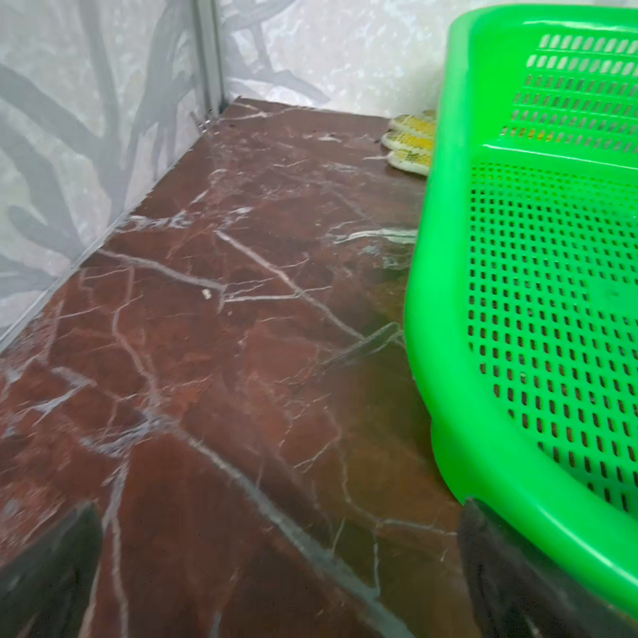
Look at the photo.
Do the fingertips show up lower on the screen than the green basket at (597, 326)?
Yes
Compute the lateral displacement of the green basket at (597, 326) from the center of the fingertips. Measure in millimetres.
Right by 185 millimetres
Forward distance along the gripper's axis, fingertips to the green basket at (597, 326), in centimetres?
12.0 centimetres
